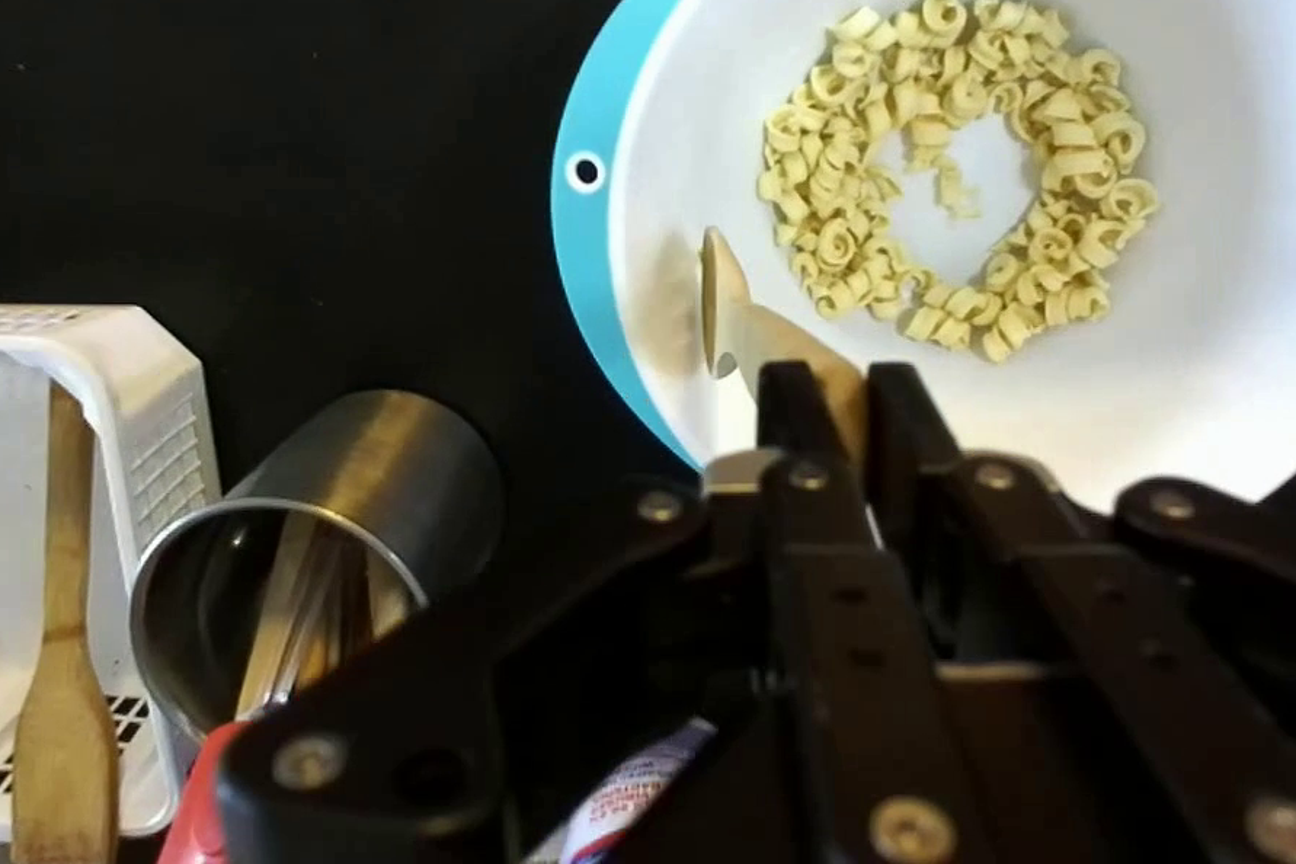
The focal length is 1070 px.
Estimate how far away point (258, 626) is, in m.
0.532
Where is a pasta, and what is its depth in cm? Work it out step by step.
Position in the image: (943, 61)
Endpoints: (769, 116), (1149, 219)
Size in pixels = √((1149 - 769)² + (219 - 116)²) = 394 px
Actual size ≈ 18.2 cm
Distance from the camera = focal length · actual size / size in pixels = 1070 · 18.2 / 394 = 49.4 cm
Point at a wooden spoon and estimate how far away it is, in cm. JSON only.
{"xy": [63, 803], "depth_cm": 56.2}
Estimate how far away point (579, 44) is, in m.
0.541
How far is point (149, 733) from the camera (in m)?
0.604
